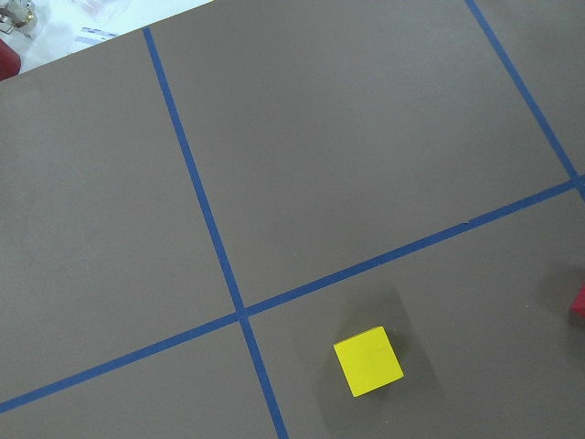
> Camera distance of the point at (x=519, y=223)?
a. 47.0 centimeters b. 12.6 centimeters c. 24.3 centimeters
a.
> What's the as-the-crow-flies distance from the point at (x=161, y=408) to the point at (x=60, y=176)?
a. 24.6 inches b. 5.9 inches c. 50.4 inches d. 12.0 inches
d.
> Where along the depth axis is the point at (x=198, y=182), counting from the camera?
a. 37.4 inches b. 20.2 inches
b.
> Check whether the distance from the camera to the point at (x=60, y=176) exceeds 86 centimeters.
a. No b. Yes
a.
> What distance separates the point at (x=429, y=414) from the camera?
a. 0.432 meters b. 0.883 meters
a.
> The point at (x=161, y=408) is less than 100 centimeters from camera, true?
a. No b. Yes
b.
